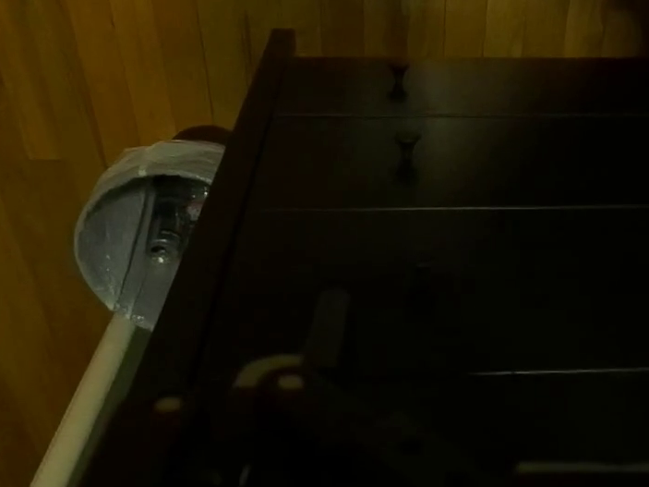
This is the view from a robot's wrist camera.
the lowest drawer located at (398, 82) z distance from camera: 84.1 cm
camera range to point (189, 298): 49.3 cm
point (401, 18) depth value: 103.0 cm
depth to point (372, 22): 103.6 cm
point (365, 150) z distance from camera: 69.4 cm
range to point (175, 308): 48.4 cm
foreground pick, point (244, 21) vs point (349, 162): point (349, 162)
